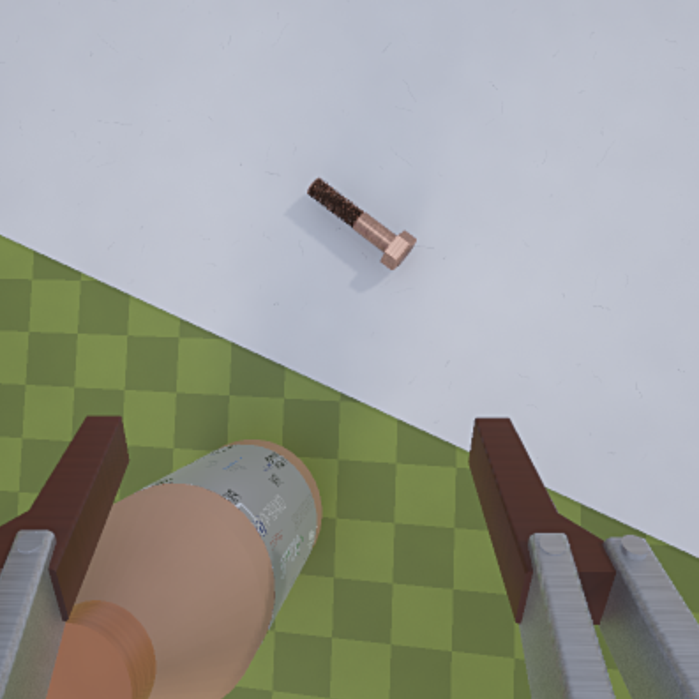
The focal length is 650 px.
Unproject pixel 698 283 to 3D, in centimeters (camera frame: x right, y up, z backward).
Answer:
(14.8, 2.9, -28.0)

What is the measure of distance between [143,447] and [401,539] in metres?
0.13

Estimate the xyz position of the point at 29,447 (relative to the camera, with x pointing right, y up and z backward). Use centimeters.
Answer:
(-15.9, -4.8, -31.8)

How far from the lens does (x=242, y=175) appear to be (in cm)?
30.2

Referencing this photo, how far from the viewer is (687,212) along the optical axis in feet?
0.92

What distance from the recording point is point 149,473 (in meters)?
0.31

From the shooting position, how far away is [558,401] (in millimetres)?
288

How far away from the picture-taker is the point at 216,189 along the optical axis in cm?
30.4

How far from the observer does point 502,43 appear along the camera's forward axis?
0.29 meters

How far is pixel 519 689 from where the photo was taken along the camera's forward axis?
0.29 m

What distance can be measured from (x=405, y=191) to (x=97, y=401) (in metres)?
0.18

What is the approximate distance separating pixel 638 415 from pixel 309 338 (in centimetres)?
14.6

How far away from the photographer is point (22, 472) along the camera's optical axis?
31.9 centimetres

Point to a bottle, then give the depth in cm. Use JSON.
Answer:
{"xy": [179, 595], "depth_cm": 17.3}

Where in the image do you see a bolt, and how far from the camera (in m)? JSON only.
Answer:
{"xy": [364, 225], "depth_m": 0.283}
